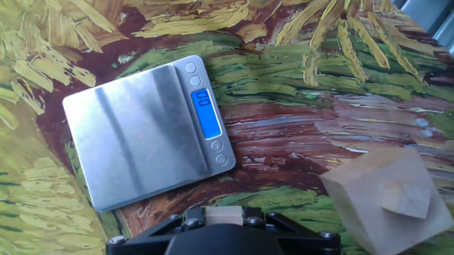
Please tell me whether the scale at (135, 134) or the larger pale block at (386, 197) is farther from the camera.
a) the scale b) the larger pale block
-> a)
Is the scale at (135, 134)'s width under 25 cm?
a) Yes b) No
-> a)
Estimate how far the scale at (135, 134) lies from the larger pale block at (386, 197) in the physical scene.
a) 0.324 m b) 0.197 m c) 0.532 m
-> b)
